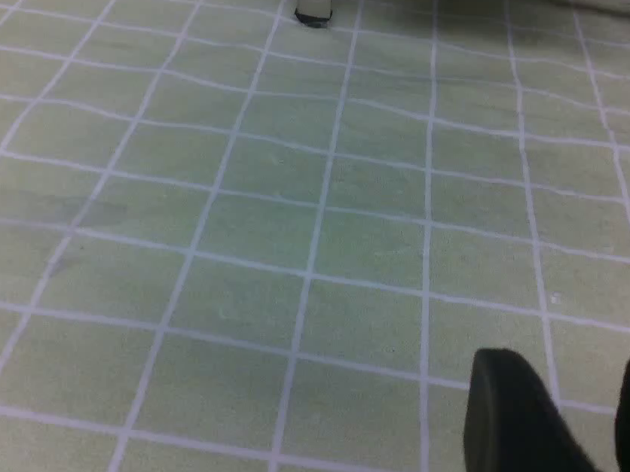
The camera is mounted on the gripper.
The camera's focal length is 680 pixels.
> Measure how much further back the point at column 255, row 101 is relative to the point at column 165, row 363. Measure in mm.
around 113 millimeters
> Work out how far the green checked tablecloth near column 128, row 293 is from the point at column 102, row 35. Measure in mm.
around 185 millimeters
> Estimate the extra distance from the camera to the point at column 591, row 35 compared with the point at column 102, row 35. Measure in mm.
around 62 millimeters
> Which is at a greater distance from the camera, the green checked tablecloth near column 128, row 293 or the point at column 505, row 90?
the point at column 505, row 90
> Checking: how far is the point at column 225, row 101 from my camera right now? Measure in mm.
around 343 millimeters
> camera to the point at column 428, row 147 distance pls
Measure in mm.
around 335 millimeters
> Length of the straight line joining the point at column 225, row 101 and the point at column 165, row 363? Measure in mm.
around 157 millimeters
